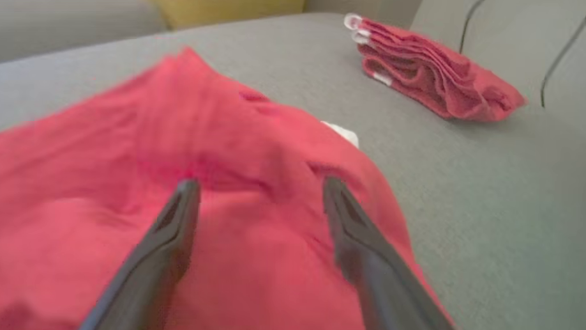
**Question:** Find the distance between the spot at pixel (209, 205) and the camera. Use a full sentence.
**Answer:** From the lens, the spot at pixel (209, 205) is about 0.118 m away.

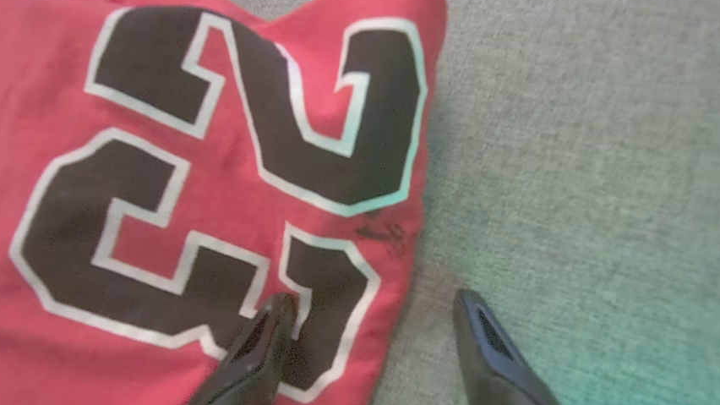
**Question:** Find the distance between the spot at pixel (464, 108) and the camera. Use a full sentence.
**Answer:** From the lens, the spot at pixel (464, 108) is about 0.117 m away.

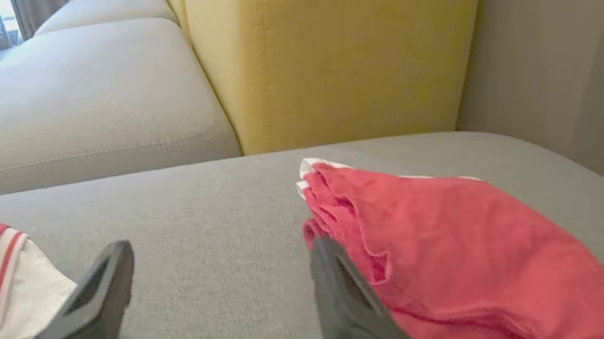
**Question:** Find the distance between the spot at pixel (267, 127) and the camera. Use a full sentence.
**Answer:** From the lens, the spot at pixel (267, 127) is about 0.630 m away.

